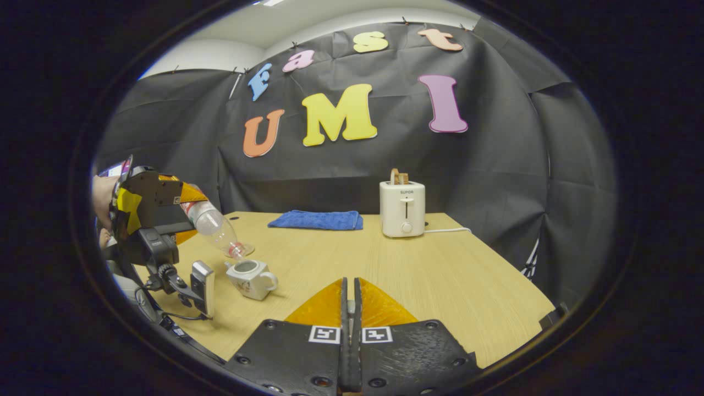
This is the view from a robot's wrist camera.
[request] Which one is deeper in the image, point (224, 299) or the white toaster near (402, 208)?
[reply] white toaster near (402, 208)
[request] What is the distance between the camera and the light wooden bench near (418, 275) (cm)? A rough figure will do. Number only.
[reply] 28
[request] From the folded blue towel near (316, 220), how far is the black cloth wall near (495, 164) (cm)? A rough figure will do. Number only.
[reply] 72
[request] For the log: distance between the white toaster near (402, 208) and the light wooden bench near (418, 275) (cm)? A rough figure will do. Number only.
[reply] 22
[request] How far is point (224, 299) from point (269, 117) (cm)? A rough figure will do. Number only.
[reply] 101
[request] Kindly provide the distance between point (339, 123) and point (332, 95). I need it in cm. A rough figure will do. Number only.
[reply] 18
